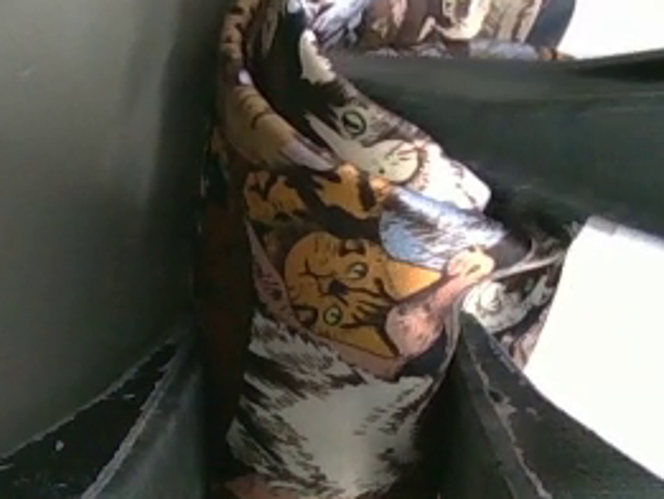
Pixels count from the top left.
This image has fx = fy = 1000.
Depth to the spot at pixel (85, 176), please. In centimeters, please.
Approximately 11.5 cm.

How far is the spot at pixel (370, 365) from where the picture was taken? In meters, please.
0.118 m, roughly.

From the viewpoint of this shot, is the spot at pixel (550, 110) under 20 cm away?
yep

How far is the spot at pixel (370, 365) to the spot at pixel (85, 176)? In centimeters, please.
4.0 cm or so.

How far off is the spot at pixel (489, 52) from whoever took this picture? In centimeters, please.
I'd estimate 15.0 cm.

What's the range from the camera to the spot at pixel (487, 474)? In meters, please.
Roughly 0.087 m.

